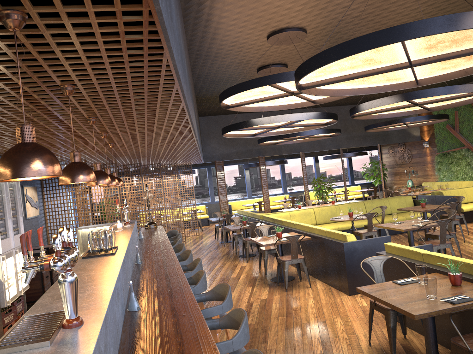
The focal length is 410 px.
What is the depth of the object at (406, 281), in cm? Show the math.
Edge pixels: (393, 282), (416, 278)
True size ~ 23.2 cm
Size in pixels = sqrt((416 - 393)**2 + (282 - 278)**2) = 23 px
Depth = focal length * true size / size in pixels = 410 * 23.2 / 23 = 413.6 cm
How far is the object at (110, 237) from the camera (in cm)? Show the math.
Edge pixels: (109, 226), (109, 249)
True size ~ 22.2 cm
Size in pixels = 249 - 226 = 23 px
Depth = focal length * true size / size in pixels = 410 * 22.2 / 23 = 395.7 cm
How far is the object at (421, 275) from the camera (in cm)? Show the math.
Edge pixels: (420, 264), (423, 284)
True size ~ 19.2 cm
Size in pixels = sqrt((423 - 420)**2 + (284 - 264)**2) = 20 px
Depth = focal length * true size / size in pixels = 410 * 19.2 / 20 = 393.6 cm
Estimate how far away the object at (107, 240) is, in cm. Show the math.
Edge pixels: (105, 228), (107, 252)
True size ~ 21.3 cm
Size in pixels = sqrt((107 - 105)**2 + (252 - 228)**2) = 24 px
Depth = focal length * true size / size in pixels = 410 * 21.3 / 24 = 363.9 cm
